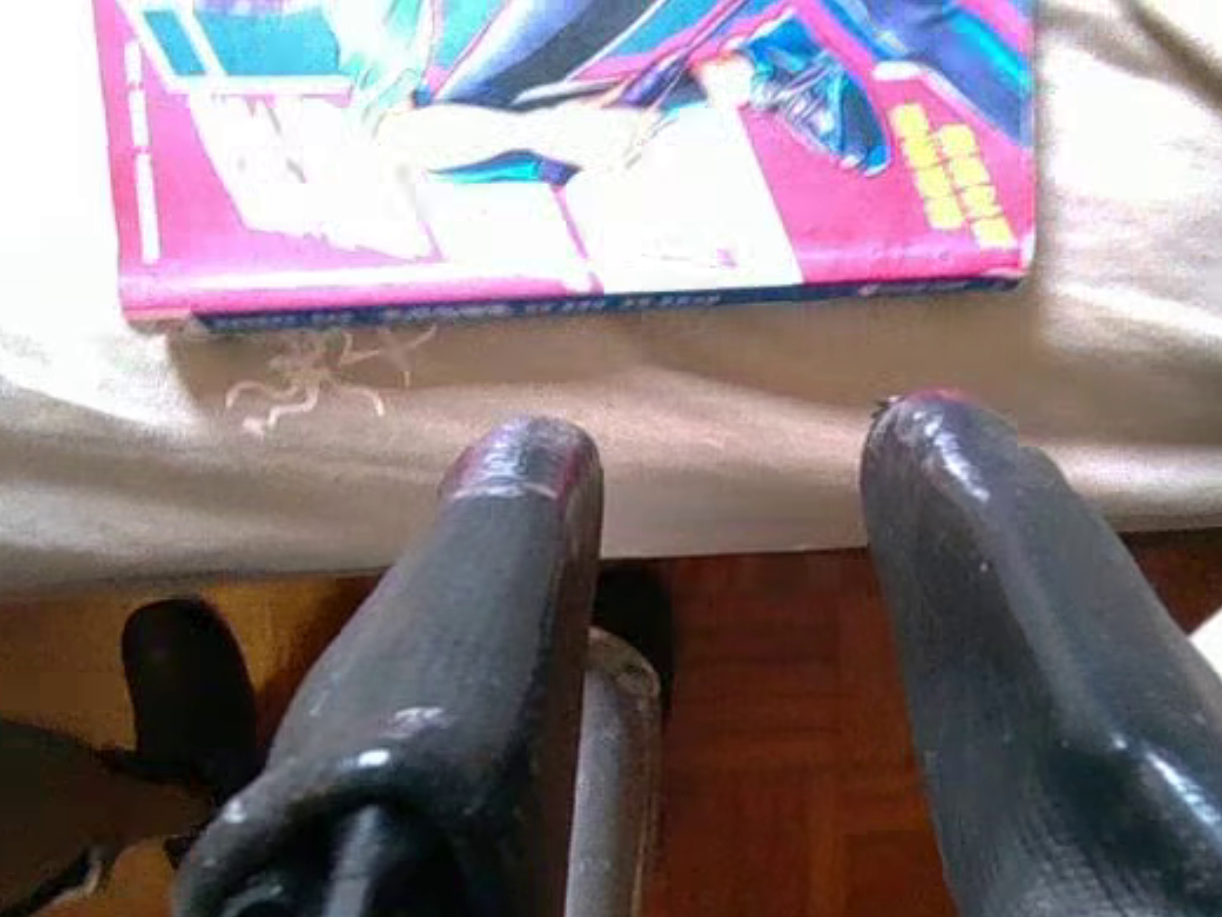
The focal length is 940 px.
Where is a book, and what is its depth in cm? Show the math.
Position in the image: (574, 135)
Endpoints: (109, 161), (1032, 161)
Size in pixels = 1032 - 109 = 923 px
Real size ≈ 21.1 cm
Distance from the camera = focal length · real size / size in pixels = 940 · 21.1 / 923 = 21.5 cm
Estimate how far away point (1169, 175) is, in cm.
21.1
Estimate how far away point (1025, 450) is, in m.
0.080
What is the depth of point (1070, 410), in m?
0.231
